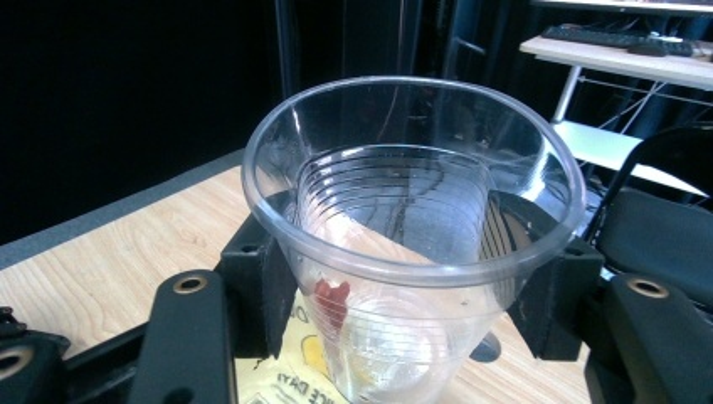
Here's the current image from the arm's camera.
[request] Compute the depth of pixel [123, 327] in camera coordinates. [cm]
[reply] 42.9 cm
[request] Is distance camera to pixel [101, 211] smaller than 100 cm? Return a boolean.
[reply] false
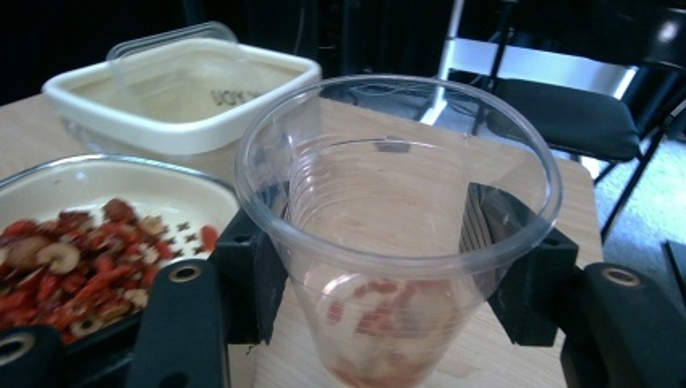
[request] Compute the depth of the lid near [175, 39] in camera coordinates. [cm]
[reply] 33.3 cm
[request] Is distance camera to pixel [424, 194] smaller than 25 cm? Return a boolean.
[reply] true
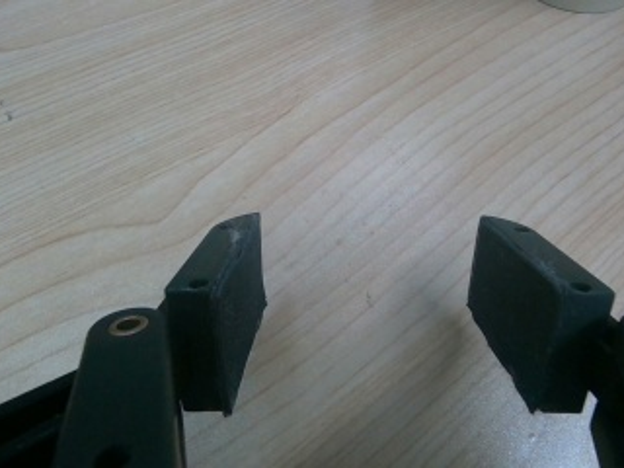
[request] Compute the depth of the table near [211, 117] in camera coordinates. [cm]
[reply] 15.0 cm
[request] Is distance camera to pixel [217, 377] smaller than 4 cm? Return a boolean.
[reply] false
